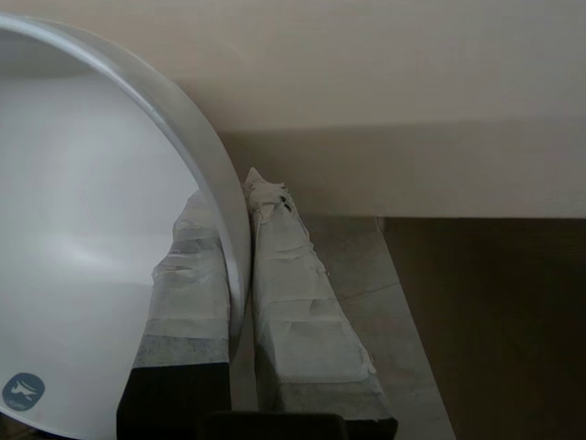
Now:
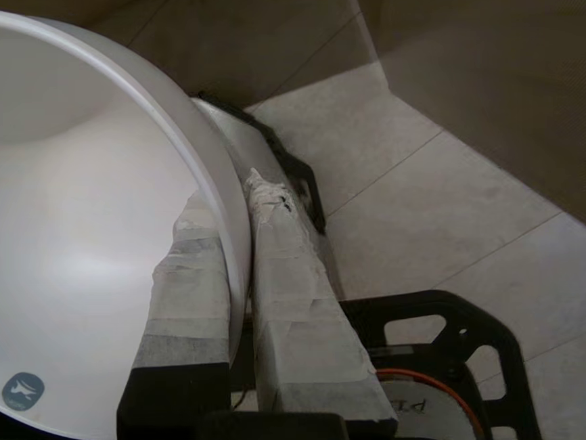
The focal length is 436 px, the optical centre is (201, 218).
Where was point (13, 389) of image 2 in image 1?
moved
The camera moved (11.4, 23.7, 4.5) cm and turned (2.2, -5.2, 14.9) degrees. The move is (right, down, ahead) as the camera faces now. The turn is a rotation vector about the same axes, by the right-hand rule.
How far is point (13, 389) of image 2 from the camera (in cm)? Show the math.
Match in image 1: it moved, so can't triangulate
Depth ~ 14.2 cm
